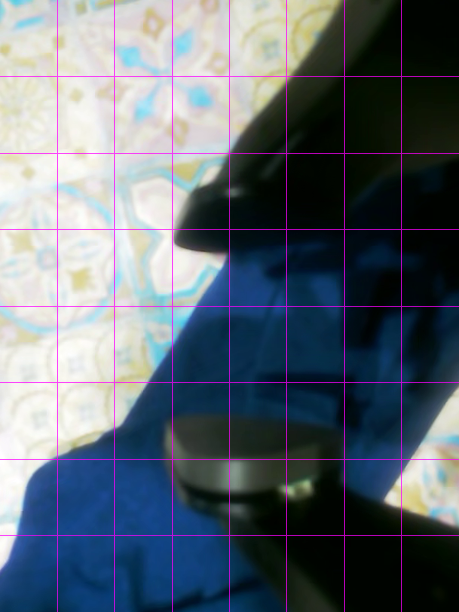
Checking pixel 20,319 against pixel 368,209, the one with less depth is pixel 368,209.
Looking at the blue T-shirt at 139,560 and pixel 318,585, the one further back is the blue T-shirt at 139,560.
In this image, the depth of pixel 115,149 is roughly 24cm.
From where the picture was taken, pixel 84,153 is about 25cm away.
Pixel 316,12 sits 24cm from the camera.
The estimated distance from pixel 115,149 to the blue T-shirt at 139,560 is 22cm.
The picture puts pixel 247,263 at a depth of 23cm.
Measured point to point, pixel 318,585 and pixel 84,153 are 25cm apart.
